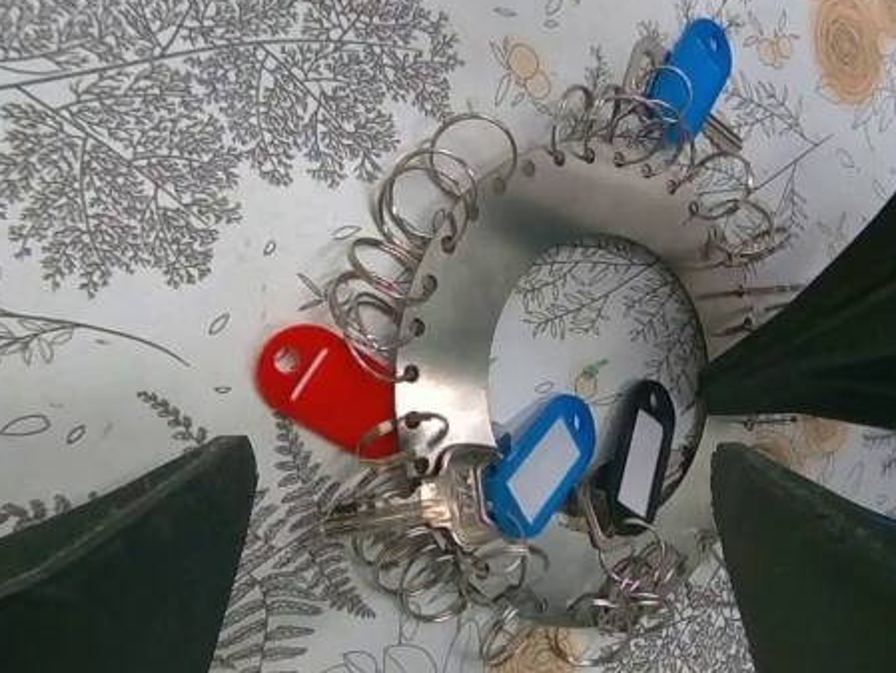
The object referred to as the red-tagged key at (310, 376) is roughly 3.5 centimetres long.
distance from the red-tagged key at (310, 376) to the blue-tagged key at (545, 464) is roughly 6.8 centimetres
To fit around the blue-tagged key at (545, 464), the fingers should spread 2.4 centimetres.
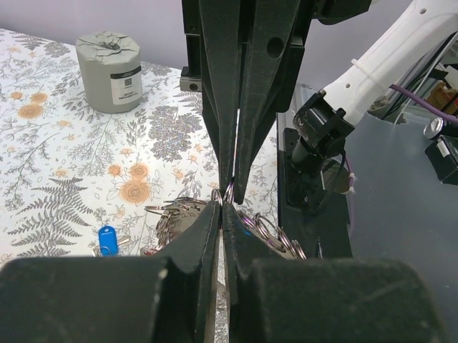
The object referred to as the grey cylinder at (109, 55) is roughly 14.7 centimetres long.
distance from the blue-tagged key at (107, 234) to the grey cylinder at (109, 55) is roughly 30.0 centimetres
To fit around the grey cylinder at (109, 55), the fingers should spread 10.3 centimetres.
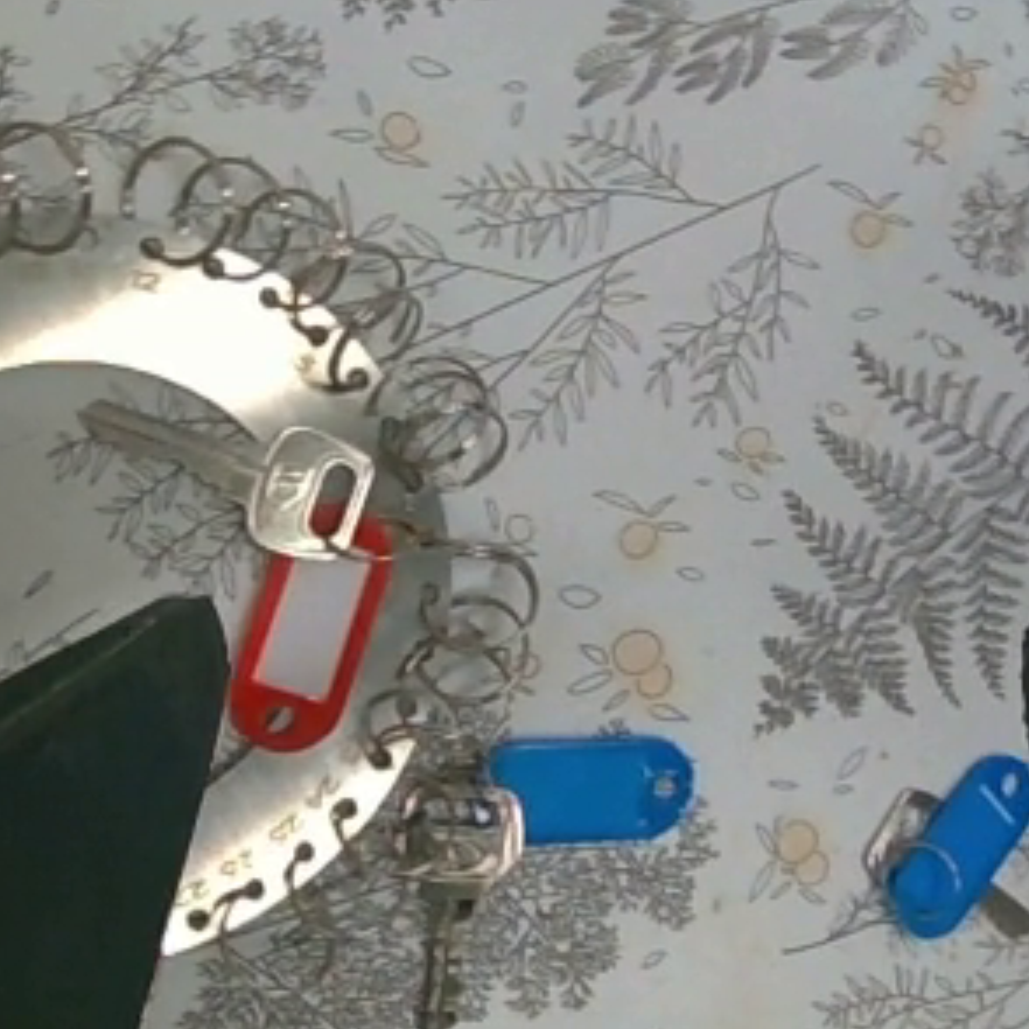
distance from the blue-tagged key at (593, 789) to the red-tagged key at (295, 663) is roughly 6.8 centimetres
